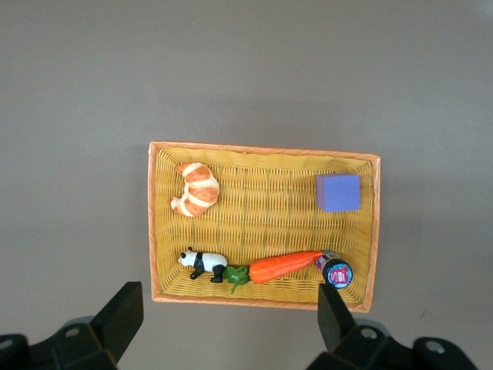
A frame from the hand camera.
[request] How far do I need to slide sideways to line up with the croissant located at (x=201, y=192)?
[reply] Left by 7.3 centimetres
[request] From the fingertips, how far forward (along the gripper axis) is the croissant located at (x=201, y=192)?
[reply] 35.7 centimetres
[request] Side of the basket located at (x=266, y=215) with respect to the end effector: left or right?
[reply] Right
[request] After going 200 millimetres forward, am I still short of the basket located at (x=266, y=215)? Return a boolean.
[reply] True
